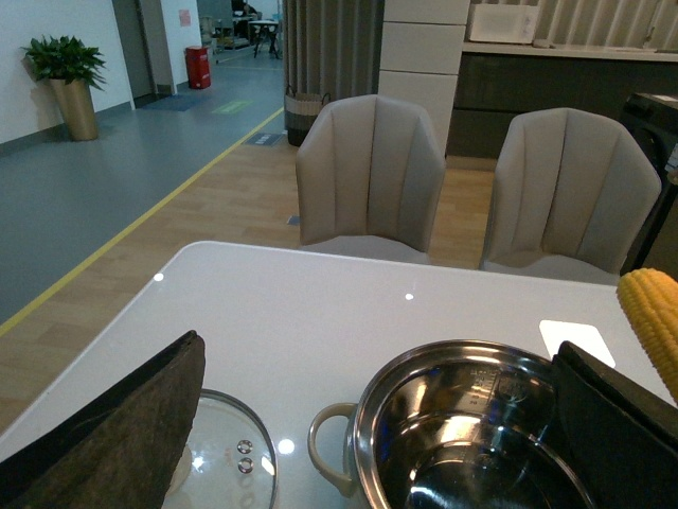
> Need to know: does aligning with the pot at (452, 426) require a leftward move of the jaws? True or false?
false
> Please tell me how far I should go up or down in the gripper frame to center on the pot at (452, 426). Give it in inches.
down: 11.1 in
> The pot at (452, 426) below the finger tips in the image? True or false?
true
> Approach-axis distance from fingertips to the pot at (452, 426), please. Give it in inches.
approx. 7.9 in
